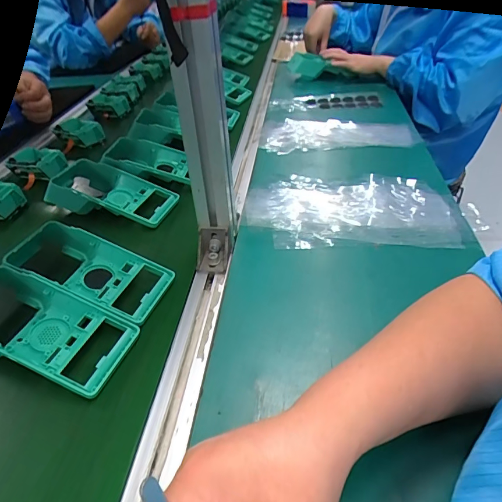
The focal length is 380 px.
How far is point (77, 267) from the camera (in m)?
0.411
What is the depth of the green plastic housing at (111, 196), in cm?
57.5
